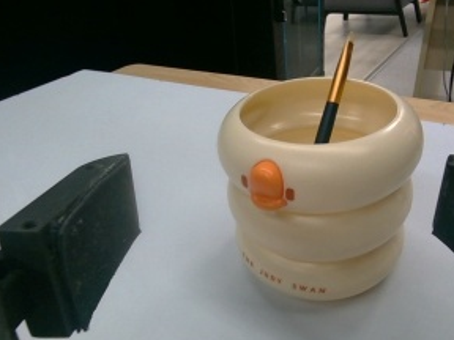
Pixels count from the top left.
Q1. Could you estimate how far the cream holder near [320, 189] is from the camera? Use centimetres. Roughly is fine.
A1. 14 centimetres

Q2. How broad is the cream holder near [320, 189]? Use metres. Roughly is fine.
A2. 0.10 metres

